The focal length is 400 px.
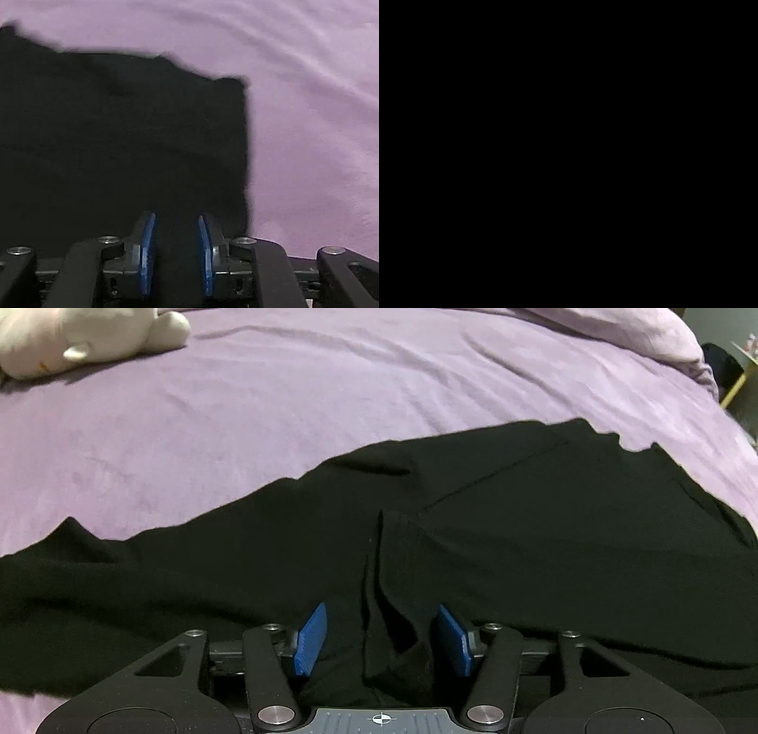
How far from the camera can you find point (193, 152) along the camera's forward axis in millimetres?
212

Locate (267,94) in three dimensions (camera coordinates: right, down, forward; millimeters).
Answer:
(51, -39, 261)

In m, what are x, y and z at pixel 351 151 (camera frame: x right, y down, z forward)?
(0.095, 0.000, 0.223)

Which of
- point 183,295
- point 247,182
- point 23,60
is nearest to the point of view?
point 183,295

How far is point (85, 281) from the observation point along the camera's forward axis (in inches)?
3.04

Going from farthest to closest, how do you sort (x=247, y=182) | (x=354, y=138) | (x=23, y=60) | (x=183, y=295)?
(x=23, y=60)
(x=354, y=138)
(x=247, y=182)
(x=183, y=295)

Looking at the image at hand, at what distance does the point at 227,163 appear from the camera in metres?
0.206

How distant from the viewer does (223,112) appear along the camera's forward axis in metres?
0.236

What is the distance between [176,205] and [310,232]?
65 millimetres

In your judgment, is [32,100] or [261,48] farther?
[261,48]

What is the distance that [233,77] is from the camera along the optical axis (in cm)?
26.2

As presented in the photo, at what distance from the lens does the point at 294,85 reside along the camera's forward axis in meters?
0.267

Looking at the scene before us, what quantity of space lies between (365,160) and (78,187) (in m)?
0.159

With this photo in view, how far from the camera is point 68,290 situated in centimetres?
7.3

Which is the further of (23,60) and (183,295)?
(23,60)

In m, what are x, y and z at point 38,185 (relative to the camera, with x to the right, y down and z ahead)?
(-0.076, 0.017, 0.196)

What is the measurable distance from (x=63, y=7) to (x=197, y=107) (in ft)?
0.711

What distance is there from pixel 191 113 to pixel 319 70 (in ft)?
0.359

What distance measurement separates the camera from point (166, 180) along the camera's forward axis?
19.8 cm

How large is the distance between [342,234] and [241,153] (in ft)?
0.220

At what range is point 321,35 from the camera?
31.6 cm

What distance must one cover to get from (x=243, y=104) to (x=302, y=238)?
9.4cm

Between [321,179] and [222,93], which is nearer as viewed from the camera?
[321,179]
